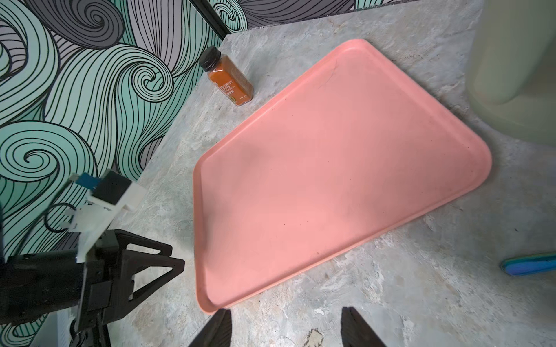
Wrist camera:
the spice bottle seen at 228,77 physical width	2.1 inches
